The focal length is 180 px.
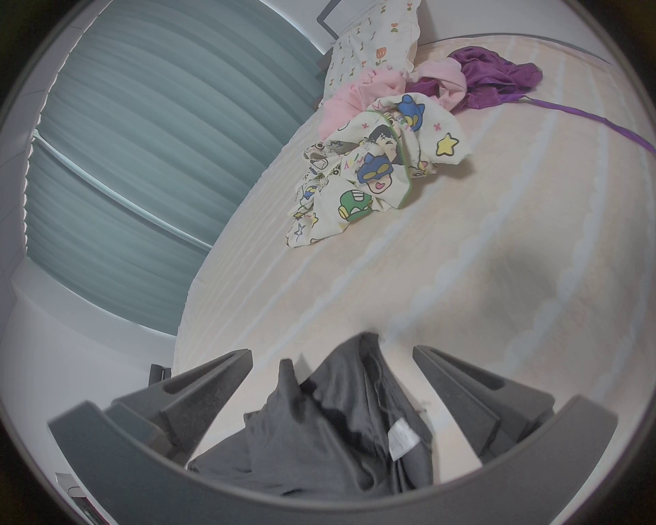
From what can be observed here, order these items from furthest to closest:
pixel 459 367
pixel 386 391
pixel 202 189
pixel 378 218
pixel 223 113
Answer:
pixel 202 189 > pixel 223 113 > pixel 378 218 > pixel 386 391 > pixel 459 367

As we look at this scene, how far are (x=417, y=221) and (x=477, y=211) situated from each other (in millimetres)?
58

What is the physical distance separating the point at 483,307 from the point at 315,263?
0.644ft

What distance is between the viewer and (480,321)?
9.7 centimetres

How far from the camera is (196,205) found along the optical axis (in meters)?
1.180

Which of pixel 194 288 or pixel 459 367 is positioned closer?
pixel 459 367

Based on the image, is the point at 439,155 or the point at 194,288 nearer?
the point at 439,155

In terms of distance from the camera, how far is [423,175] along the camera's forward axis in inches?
6.05

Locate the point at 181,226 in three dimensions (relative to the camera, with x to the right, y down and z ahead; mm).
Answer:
(-1226, -303, 1208)

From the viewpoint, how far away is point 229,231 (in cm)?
85.5

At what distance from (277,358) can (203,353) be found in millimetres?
396

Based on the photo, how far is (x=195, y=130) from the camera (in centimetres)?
87.8

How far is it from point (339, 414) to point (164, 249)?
185.5 cm

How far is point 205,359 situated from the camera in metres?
0.400

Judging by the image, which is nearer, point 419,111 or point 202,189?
point 419,111

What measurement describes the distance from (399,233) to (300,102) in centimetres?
148.6

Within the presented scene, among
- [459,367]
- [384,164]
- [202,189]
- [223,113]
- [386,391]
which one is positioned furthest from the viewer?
[202,189]

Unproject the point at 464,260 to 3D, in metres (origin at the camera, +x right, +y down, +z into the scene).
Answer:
(0.110, -0.002, 0.121)

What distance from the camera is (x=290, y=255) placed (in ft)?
0.982

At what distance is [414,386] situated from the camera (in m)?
0.108

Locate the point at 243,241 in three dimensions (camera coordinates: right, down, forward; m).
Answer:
(-0.277, -0.068, 0.552)

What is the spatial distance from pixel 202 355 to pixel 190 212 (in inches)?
49.44

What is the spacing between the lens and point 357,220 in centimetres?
22.6
